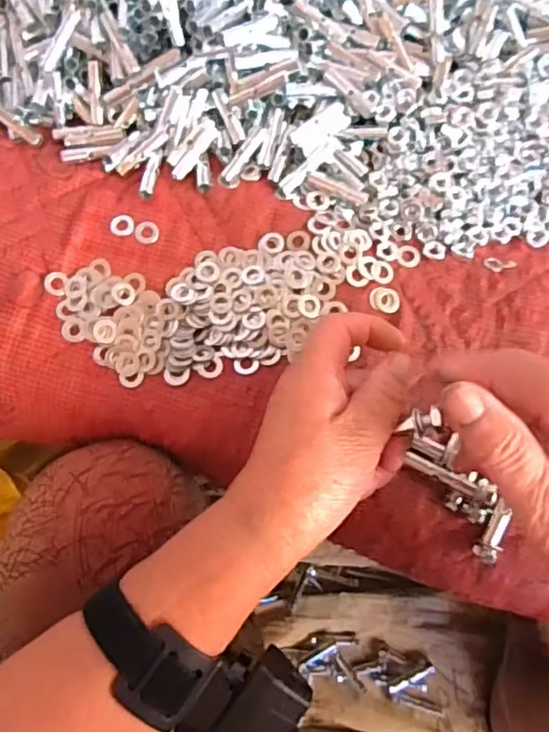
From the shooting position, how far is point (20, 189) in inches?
15.53

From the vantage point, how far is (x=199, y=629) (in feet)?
0.879

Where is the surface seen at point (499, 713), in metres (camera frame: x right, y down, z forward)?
(0.235, 0.366, 0.664)

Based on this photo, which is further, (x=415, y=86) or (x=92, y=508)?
(x=415, y=86)

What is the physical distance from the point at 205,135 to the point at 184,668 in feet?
1.072

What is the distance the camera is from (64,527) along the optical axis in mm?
321

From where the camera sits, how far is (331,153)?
402mm

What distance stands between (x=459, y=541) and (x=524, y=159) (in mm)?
249

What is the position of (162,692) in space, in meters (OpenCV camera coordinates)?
(-0.049, 0.140, 0.259)

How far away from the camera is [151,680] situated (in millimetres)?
256

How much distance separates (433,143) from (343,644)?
56.6cm

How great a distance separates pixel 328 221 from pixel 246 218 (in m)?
0.056

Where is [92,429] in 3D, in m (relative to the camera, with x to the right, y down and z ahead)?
(-0.120, 0.040, 0.378)

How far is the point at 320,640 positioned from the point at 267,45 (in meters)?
0.620

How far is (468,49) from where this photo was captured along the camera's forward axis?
40.3 centimetres

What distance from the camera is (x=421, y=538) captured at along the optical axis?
1.228ft

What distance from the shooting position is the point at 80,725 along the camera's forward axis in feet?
0.828

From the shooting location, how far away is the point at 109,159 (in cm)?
38.8

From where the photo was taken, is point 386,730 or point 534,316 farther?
point 386,730

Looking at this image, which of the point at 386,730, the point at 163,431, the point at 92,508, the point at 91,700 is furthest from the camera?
the point at 386,730

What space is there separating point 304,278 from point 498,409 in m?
0.173

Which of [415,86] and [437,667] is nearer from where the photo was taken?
[415,86]

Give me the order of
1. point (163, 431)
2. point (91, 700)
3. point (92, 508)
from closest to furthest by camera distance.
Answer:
point (91, 700)
point (92, 508)
point (163, 431)
